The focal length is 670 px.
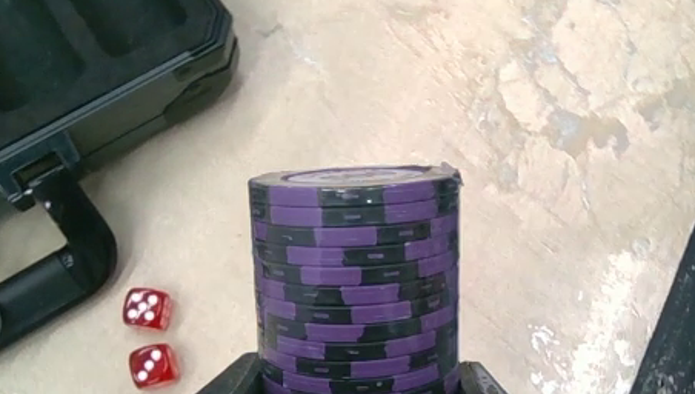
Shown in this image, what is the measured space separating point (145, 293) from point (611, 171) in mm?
251

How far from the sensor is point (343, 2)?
1.271ft

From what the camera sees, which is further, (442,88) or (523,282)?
(442,88)

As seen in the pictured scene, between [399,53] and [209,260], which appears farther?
[399,53]

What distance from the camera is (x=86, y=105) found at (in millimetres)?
301

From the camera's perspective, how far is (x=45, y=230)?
33.6 centimetres

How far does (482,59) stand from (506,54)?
0.01 meters

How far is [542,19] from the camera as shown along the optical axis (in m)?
0.39

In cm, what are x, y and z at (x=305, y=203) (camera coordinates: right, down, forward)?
(-0.7, 0.1, 11.1)

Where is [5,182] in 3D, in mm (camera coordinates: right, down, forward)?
(-144, -5, 293)

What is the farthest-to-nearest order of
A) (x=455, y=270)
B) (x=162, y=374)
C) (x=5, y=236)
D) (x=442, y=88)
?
(x=442, y=88)
(x=5, y=236)
(x=162, y=374)
(x=455, y=270)

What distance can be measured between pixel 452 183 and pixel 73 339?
0.26 m

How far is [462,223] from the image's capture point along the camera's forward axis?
0.35 metres

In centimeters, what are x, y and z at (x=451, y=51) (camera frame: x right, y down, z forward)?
(5.9, -8.1, 38.0)

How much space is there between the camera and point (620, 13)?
39.4 centimetres

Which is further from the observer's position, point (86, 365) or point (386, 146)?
point (386, 146)

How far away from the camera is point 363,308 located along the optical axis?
0.366 ft

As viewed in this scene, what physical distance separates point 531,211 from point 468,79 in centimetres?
8.3

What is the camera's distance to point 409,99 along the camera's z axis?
36.8 centimetres

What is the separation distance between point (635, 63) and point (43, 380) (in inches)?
14.05

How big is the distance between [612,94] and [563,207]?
77 millimetres

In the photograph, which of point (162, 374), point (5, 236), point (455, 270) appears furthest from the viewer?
point (5, 236)

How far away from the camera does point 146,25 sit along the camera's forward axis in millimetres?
343
